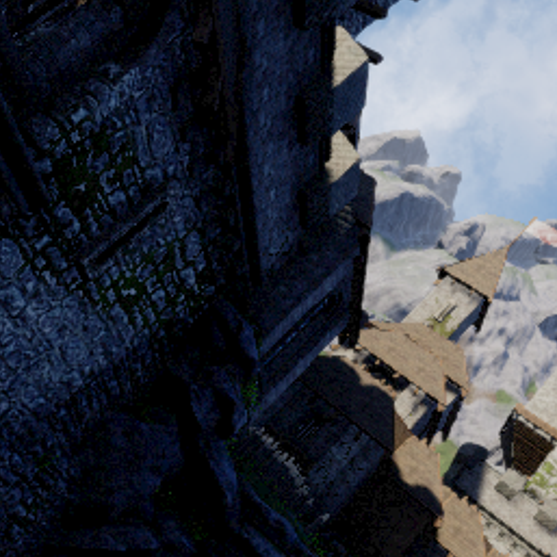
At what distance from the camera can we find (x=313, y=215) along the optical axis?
17928 millimetres

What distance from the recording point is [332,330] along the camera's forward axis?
25746 millimetres

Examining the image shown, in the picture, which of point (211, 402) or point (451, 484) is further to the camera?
point (451, 484)

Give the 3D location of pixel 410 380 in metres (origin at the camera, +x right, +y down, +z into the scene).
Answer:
(6.92, 5.63, 38.66)

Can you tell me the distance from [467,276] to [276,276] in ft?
110

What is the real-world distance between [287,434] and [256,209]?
682 inches

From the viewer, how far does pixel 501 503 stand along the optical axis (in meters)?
49.7

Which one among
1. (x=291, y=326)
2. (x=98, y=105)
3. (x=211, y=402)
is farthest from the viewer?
(x=291, y=326)

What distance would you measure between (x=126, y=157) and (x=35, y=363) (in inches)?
181

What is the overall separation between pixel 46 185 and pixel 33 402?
5.33 m

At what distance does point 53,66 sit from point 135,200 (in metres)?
3.36

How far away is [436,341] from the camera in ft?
148

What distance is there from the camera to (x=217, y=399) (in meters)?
18.2

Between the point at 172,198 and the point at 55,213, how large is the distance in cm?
282

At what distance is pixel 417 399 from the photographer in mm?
38378

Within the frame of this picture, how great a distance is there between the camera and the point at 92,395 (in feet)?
50.8

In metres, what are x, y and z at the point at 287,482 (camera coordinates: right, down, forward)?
(0.20, 7.66, 25.83)

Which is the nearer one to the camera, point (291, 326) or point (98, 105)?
point (98, 105)

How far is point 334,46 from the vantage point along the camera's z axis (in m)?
15.0

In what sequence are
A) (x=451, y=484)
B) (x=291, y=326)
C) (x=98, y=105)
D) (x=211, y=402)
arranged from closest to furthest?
(x=98, y=105) < (x=211, y=402) < (x=291, y=326) < (x=451, y=484)

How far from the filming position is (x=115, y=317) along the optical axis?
1481 cm

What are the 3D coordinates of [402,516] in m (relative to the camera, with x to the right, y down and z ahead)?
(5.42, 10.91, 32.08)
